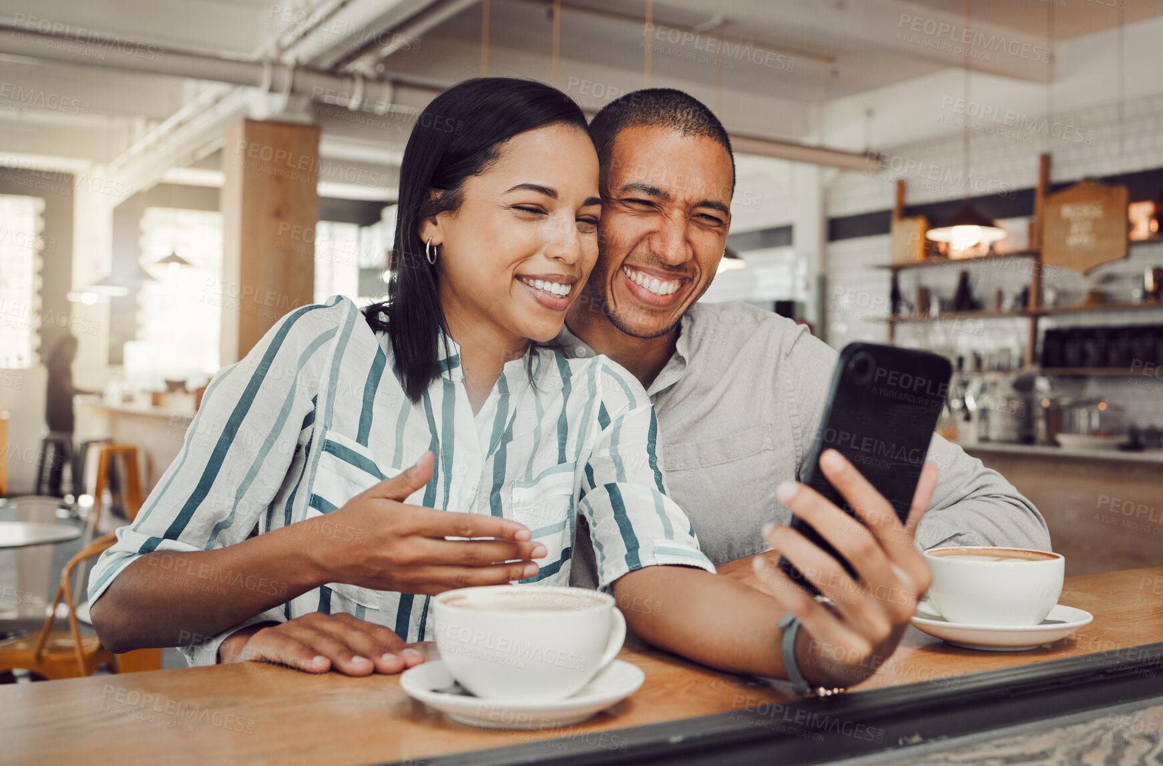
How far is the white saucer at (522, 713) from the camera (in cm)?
64.6
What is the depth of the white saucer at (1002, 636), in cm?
86.8
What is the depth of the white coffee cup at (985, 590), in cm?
87.0
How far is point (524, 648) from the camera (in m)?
0.65
